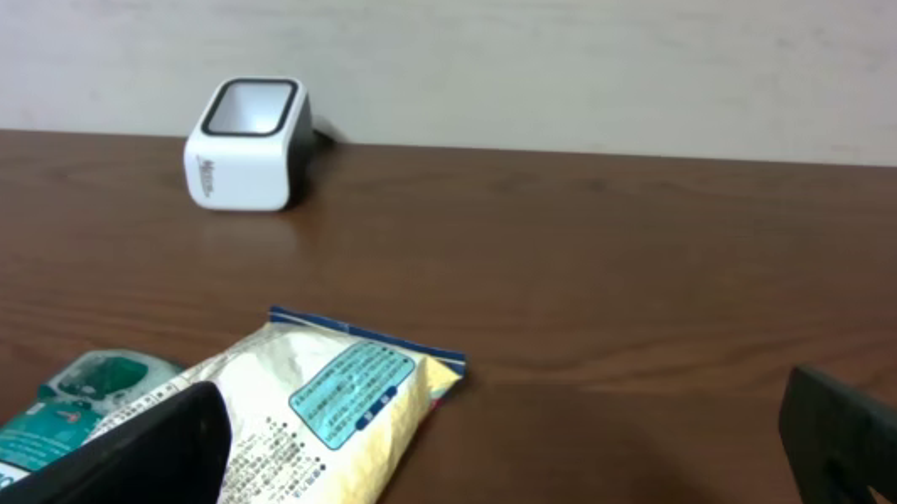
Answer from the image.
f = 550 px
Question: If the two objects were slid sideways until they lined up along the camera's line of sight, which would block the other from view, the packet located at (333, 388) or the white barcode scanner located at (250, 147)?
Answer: the packet

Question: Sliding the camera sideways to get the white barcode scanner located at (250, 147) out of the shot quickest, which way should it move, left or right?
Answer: right

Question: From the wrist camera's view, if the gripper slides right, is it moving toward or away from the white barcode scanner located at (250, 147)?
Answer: away from

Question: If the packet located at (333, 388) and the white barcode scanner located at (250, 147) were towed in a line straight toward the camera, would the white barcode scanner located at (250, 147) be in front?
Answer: no

